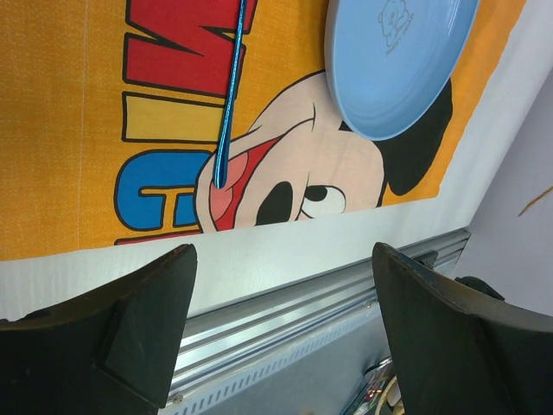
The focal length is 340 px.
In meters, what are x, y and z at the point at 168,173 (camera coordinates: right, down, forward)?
(-0.073, -0.023, 0.220)

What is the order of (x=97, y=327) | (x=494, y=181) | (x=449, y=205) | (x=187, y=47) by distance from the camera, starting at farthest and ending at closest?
(x=494, y=181) > (x=449, y=205) > (x=187, y=47) > (x=97, y=327)

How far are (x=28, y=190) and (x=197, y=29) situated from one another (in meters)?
0.125

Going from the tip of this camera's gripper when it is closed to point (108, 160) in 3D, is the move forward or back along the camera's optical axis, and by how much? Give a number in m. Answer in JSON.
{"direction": "forward", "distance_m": 0.042}

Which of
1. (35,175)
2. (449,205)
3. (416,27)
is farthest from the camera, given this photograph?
(449,205)

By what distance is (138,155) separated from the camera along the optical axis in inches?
7.93

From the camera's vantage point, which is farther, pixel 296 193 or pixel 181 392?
pixel 181 392

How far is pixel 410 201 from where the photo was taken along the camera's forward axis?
1.663 ft

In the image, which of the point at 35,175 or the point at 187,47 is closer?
the point at 35,175

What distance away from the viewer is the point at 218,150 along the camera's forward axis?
0.238 meters

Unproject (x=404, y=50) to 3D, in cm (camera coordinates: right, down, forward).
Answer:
(11.8, -14.9, 31.8)

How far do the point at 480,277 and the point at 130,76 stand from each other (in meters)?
0.928

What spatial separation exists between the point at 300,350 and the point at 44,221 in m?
0.391

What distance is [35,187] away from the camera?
0.568ft

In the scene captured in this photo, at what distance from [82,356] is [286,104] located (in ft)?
0.743

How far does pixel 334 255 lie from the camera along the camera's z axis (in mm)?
430

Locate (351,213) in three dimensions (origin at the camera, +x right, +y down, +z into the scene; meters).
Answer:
(0.084, 0.007, 0.406)

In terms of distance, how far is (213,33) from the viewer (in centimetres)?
19.7

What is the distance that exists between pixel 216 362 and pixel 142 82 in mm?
294

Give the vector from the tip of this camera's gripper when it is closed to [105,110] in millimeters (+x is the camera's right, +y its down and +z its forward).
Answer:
(-94, -71, 29)

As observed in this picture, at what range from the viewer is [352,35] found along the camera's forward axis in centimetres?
26.5

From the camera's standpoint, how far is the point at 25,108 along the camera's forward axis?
0.510ft

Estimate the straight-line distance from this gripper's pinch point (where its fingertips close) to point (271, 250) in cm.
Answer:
18.8

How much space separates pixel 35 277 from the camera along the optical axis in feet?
0.642

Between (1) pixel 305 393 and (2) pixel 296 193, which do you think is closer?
(2) pixel 296 193

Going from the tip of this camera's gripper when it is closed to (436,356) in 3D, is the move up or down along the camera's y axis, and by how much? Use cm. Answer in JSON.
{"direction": "down", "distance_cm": 1.8}

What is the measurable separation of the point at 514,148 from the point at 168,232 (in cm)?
81.9
